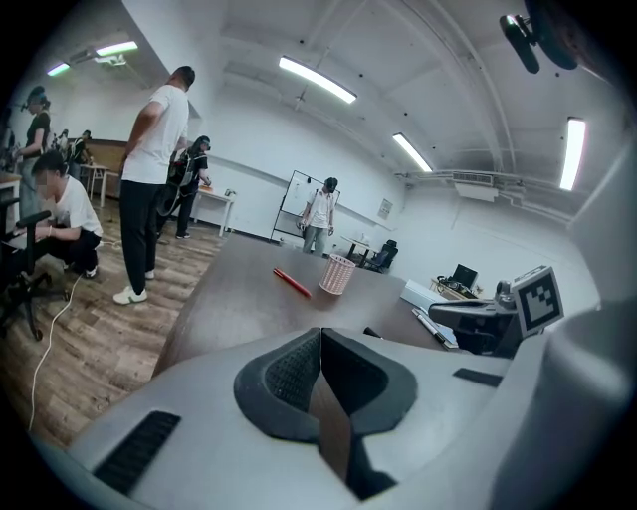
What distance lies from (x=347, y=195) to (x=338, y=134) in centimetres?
152.8

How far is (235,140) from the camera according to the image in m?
2.395

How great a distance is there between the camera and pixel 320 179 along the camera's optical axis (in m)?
3.308

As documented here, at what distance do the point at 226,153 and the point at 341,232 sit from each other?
331.3 cm

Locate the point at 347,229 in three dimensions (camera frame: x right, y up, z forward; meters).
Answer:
(0.781, 0.690, 4.076)

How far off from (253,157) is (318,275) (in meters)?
3.274

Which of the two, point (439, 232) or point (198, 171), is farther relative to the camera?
point (439, 232)

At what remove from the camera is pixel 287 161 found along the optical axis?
9.584 feet

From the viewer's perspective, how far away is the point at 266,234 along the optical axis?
3.342 meters

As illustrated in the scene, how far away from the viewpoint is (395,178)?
3993 millimetres

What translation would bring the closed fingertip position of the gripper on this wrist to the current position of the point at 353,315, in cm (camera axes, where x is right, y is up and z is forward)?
(8.0, -10.2, 25.4)

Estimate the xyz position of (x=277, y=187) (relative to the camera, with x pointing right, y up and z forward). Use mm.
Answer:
(-931, 1469, 3079)

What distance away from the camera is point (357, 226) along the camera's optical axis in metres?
4.148

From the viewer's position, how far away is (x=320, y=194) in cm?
224.6

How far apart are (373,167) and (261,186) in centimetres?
295.6

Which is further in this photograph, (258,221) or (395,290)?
(258,221)

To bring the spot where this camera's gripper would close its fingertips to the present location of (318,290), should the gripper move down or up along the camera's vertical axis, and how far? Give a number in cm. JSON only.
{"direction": "down", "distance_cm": 5.0}

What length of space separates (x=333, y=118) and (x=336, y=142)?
1.947 feet

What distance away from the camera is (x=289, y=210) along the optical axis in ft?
10.122

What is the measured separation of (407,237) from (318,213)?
125.91 inches

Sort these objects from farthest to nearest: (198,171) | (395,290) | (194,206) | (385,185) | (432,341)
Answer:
(385,185) > (194,206) > (198,171) > (395,290) > (432,341)

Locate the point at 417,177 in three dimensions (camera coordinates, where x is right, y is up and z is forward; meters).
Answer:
(2.525, 1.982, 3.230)

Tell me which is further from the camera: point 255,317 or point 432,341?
point 432,341

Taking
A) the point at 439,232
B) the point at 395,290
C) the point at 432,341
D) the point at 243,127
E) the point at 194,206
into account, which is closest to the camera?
the point at 432,341

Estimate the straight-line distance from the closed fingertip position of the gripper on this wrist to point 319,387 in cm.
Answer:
12.8

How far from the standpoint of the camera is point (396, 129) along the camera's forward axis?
2416 millimetres

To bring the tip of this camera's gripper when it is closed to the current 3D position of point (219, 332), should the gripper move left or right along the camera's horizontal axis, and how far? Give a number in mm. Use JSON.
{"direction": "left", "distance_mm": 150}
